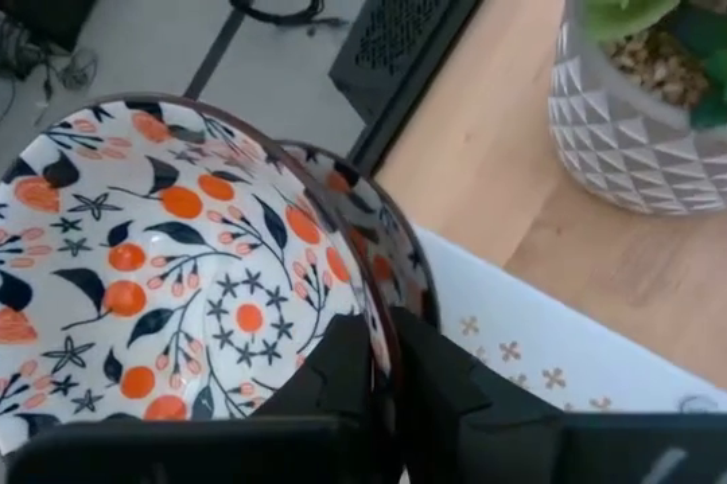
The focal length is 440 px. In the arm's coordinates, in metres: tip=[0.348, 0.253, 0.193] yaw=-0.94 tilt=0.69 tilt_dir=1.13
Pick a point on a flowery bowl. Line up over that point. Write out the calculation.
Flowery bowl: pixel (166, 269)
Spot straight below the gripper: (457, 342)
Gap right in the image: about -0.078 m
Gap up in the image: about 0.021 m
Image right, in the arm's axes = (cos(yaw), sin(yaw)) = (cos(-0.94), sin(-0.94)) = (0.590, -0.808)
Image up, in the arm's axes = (-sin(yaw), cos(yaw)) = (0.808, 0.590)
Move = gap right * image right + gap up * image up = -0.078 * (0.590, -0.808) + 0.021 * (0.808, 0.590) = (-0.029, 0.075) m
Goal = tip + move = (0.348, 0.253) + (-0.029, 0.075) = (0.319, 0.328) m
Length of the move = sqrt((-0.029)^2 + 0.075^2) = 0.080 m
Lined up already (within 0.02 m)? 0.080 >= 0.02, so no
